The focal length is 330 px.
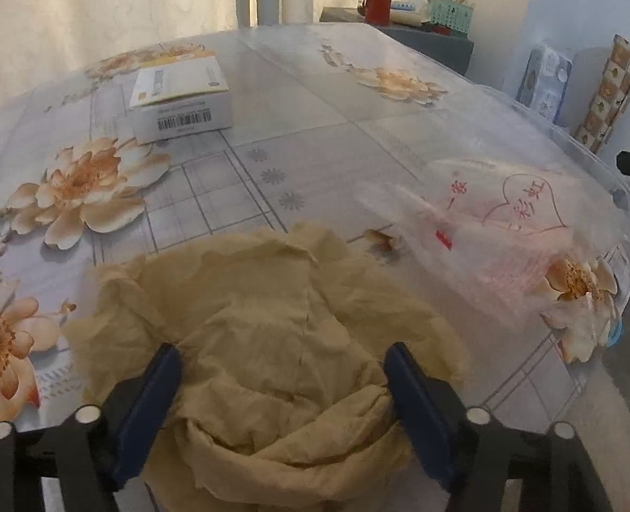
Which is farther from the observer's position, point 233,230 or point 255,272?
point 233,230

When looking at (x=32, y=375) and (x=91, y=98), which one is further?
(x=91, y=98)

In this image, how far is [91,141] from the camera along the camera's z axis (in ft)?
0.685

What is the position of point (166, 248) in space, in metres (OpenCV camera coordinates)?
(-0.073, -0.004, 0.151)

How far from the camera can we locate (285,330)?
10.5 centimetres

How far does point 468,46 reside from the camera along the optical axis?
98.1 cm

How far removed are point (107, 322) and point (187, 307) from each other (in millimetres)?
30

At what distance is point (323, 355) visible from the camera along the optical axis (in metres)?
0.104

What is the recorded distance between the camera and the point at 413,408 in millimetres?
83

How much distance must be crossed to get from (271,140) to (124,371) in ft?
0.573

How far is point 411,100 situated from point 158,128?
23.0 cm

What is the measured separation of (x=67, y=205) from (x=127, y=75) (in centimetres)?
23.0

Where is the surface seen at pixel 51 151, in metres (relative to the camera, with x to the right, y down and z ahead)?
(-0.218, -0.092, 0.201)

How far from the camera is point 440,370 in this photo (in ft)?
0.341

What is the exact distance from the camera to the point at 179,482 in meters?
0.083

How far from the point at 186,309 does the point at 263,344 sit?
0.032 m

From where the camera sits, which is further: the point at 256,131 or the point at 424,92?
the point at 424,92

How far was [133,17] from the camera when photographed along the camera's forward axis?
65.7 centimetres

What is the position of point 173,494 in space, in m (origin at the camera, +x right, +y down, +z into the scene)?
(-0.044, 0.078, 0.079)

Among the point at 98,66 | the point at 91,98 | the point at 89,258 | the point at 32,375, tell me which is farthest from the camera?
the point at 98,66

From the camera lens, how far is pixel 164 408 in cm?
8.2

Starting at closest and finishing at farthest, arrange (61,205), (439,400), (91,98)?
(439,400)
(61,205)
(91,98)

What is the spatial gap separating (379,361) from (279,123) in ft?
0.614
